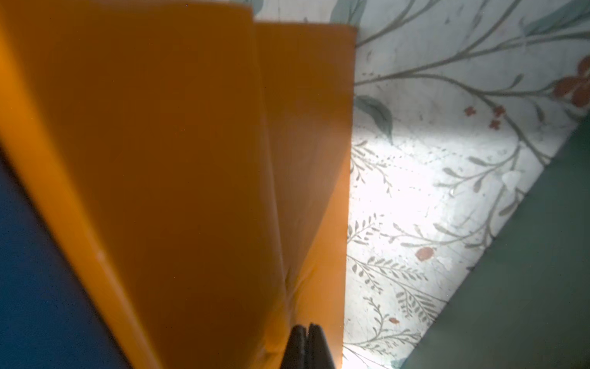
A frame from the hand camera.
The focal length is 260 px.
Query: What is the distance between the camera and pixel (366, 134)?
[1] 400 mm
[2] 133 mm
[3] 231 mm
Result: 2
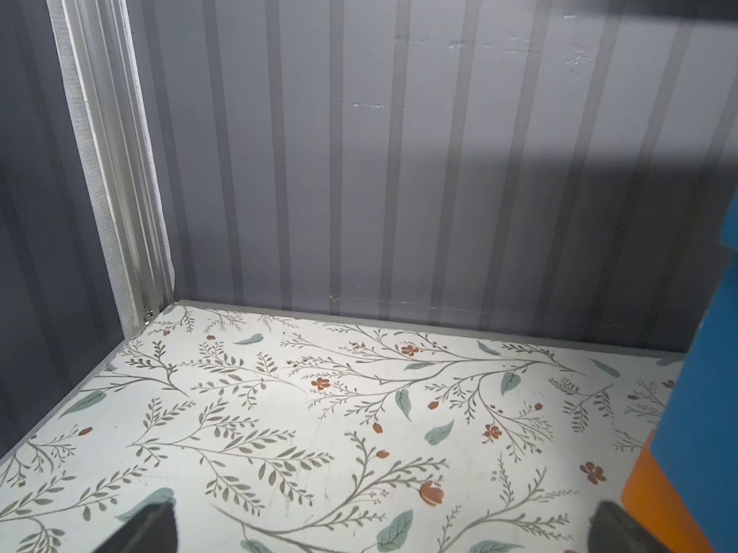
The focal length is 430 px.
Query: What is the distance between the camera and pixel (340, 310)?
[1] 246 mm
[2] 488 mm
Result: 2
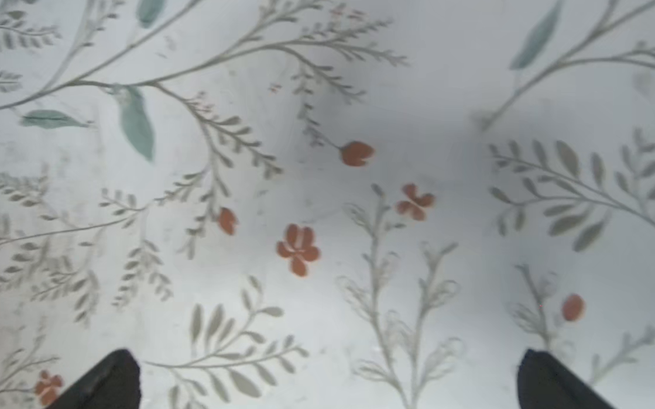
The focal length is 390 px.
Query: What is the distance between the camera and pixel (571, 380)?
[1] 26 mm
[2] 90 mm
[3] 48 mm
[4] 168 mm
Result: 2
